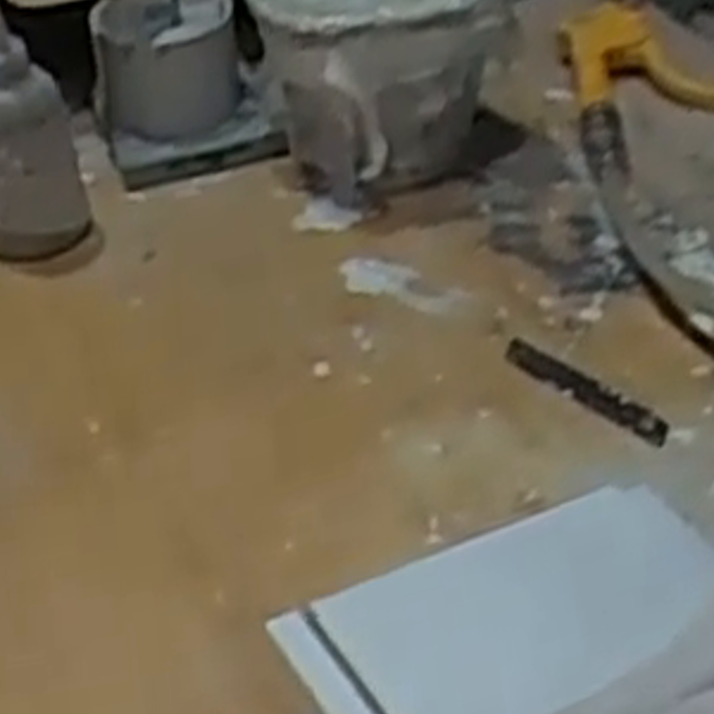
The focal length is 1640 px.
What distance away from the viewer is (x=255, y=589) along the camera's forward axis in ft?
2.257

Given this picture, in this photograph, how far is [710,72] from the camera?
3.256 ft

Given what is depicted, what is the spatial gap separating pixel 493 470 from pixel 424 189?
0.234m

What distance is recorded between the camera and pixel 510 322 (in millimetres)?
827

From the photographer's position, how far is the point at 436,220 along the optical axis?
90.4 centimetres

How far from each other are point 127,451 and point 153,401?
0.036m

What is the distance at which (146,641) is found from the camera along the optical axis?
2.187ft

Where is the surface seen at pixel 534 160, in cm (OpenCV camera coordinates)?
(9.7, -10.8, 94.5)

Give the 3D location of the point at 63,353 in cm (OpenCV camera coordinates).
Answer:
(-15.0, -0.2, 83.8)

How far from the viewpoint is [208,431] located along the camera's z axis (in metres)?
0.776

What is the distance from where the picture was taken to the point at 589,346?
805 millimetres

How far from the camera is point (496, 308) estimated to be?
83.6 cm

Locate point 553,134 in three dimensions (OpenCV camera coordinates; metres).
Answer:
(0.110, -0.124, 0.966)

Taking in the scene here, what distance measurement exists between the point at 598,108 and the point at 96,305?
29.7 cm

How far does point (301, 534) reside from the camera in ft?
2.338
